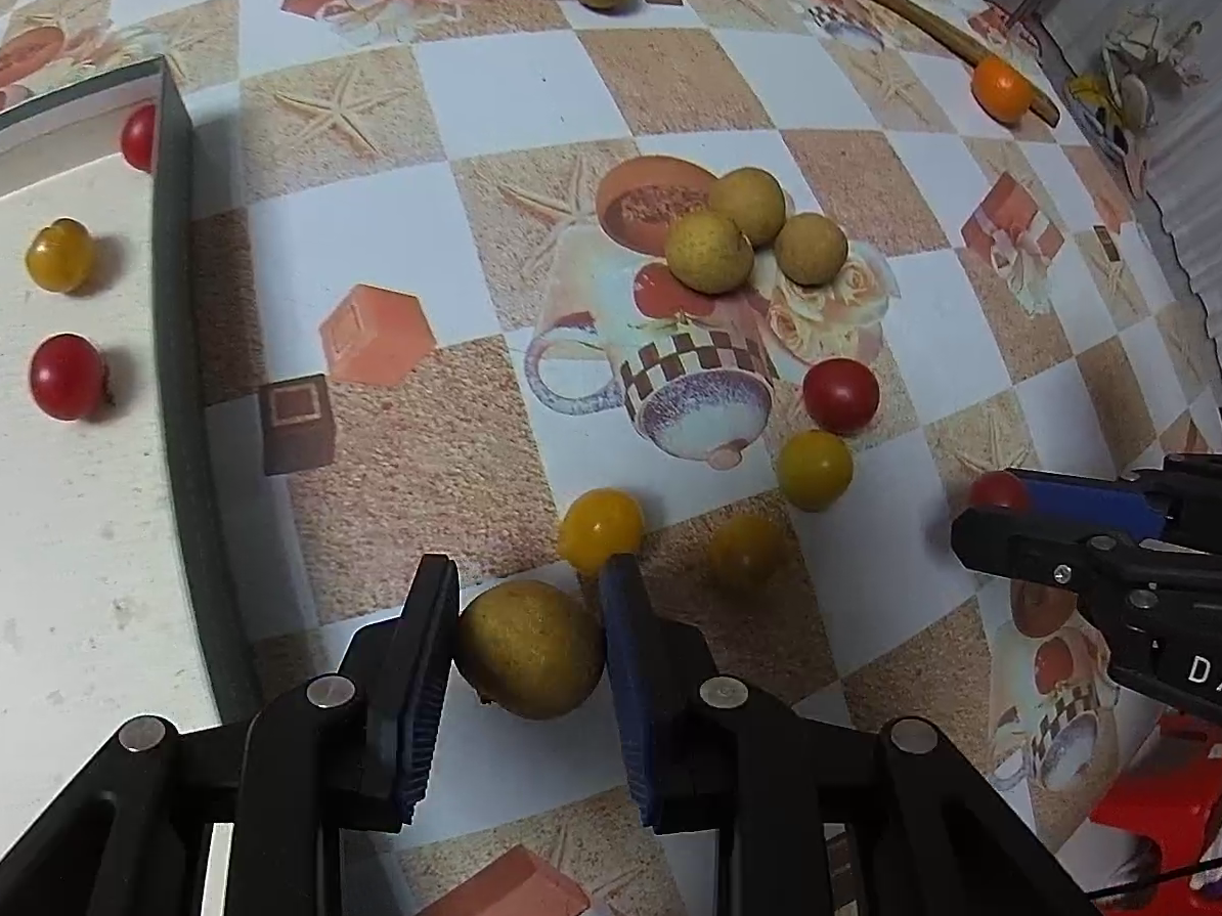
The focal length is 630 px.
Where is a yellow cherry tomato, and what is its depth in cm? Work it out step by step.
Pixel: (600, 525)
Edge pixels: (558, 550), (639, 506)
Size in the image = √((639 − 558)² + (550 − 506)²) = 92 px
Physical size ≈ 2.2 cm
Distance = focal length × physical size / size in the image = 630 × 2.2 / 92 = 15.1 cm
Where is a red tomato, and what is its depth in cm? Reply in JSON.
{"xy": [843, 396], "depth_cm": 16.7}
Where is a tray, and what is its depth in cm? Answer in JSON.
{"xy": [42, 553], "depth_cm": 13.1}
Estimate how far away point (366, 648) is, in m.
0.094
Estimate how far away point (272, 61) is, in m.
0.198
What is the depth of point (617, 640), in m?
0.096
